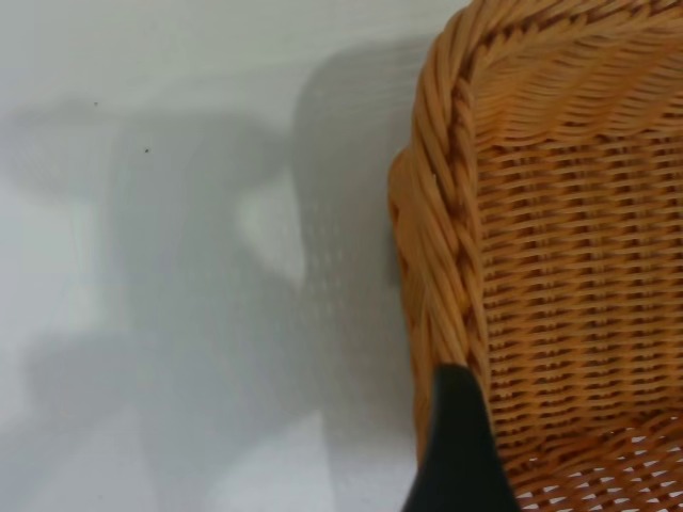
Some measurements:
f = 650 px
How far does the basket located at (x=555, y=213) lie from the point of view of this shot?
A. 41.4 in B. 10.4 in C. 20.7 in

B

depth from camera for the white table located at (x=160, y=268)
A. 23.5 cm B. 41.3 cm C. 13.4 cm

A

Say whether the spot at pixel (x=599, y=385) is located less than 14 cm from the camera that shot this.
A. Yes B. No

B

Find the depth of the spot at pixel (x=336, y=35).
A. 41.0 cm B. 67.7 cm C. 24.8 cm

C

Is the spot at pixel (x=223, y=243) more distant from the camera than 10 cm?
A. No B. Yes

B

